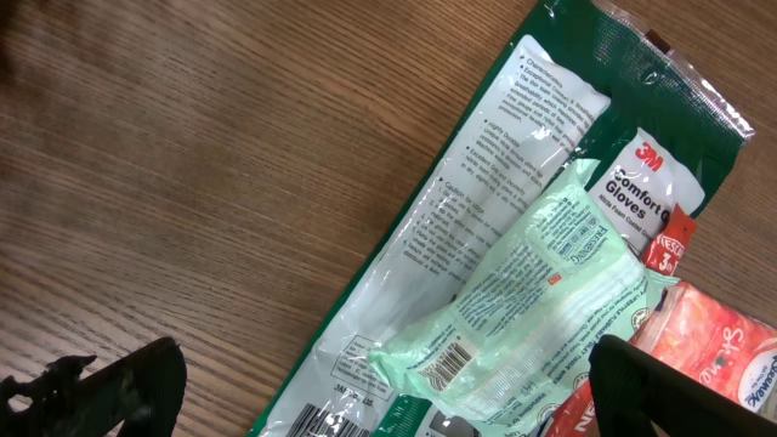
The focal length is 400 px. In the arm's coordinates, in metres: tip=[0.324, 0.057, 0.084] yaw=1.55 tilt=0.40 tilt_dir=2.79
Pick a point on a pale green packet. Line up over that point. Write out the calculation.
Pale green packet: pixel (489, 357)
Spot straight below the gripper: (360, 275)
Gap right in the image: about 0.052 m
Gap up in the image: about -0.028 m
Image right, in the arm's axes = (cos(yaw), sin(yaw)) = (cos(1.55), sin(1.55)) = (0.021, 1.000)
Image up, in the arm's axes = (-sin(yaw), cos(yaw)) = (-1.000, 0.021)
Move = gap right * image right + gap up * image up = 0.052 * (0.021, 1.000) + (-0.028) * (-1.000, 0.021) = (0.029, 0.051) m
Goal = tip + move = (0.324, 0.057) + (0.029, 0.051) = (0.353, 0.108) m
Length of the move = sqrt(0.029^2 + 0.051^2) = 0.059 m
Lined up to begin with (within 0.02 m)? 0.059 >= 0.02, so no
